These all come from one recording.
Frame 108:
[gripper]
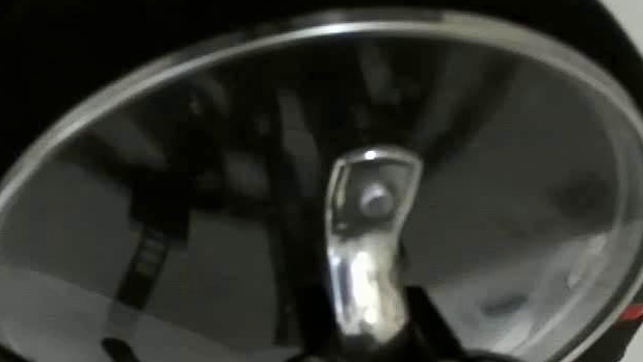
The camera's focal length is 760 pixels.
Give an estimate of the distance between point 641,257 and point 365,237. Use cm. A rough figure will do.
8 cm
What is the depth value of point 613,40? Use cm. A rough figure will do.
19 cm
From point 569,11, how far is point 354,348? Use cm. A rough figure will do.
10 cm
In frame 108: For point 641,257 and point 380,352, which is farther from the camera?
point 641,257
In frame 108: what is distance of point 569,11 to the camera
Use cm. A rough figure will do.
19 cm
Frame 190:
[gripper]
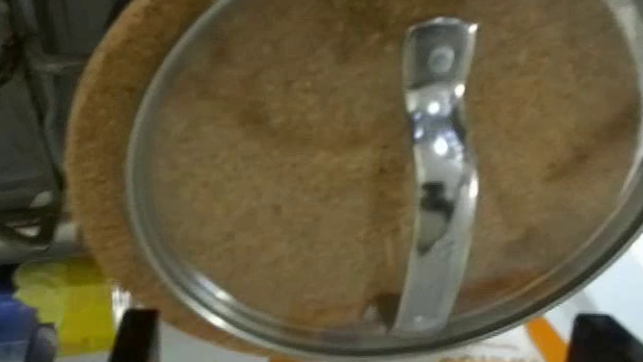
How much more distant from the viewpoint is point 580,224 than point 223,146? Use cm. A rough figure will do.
4 cm
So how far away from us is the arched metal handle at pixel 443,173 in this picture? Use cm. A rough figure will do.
22 cm
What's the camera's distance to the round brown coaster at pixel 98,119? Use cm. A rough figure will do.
21 cm
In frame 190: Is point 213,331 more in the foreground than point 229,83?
no
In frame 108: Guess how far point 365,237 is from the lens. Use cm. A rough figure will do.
16 cm
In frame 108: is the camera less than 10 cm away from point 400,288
no
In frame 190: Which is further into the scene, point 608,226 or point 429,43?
point 608,226
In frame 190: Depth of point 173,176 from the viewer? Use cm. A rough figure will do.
23 cm
